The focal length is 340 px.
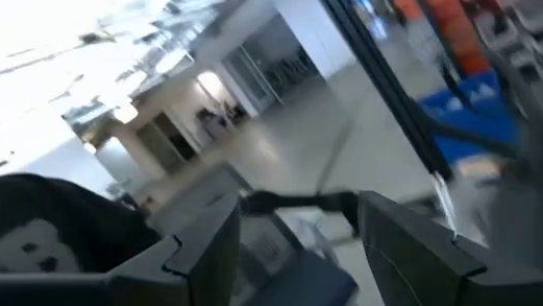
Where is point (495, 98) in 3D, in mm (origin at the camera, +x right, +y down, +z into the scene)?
(1302, -316, 1962)

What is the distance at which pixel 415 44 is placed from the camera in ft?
8.480

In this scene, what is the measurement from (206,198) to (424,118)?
1.062 meters

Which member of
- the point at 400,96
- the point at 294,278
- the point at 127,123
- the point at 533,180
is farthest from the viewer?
the point at 127,123

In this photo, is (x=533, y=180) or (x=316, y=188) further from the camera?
(x=316, y=188)

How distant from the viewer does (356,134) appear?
3.899 meters

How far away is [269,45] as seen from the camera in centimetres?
565.9

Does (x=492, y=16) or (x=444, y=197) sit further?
(x=492, y=16)

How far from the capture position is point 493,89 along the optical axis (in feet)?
6.726

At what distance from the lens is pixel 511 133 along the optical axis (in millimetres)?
1984

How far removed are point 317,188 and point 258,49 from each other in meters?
3.178

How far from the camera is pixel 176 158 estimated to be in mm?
5475

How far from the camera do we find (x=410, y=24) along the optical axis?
2516mm

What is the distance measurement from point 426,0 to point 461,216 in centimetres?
213.4

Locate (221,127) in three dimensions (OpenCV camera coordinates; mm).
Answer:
(-866, -432, 5806)

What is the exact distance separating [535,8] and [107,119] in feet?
17.385

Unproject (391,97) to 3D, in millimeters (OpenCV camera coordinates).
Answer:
(239, -111, 676)

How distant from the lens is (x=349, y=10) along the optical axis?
0.631 metres

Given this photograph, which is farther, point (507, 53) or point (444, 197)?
point (507, 53)

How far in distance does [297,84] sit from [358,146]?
2575 millimetres

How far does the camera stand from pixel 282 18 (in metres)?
5.575

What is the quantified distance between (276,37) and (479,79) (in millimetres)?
3897

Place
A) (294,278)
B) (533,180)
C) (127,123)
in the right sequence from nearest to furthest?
(533,180)
(294,278)
(127,123)
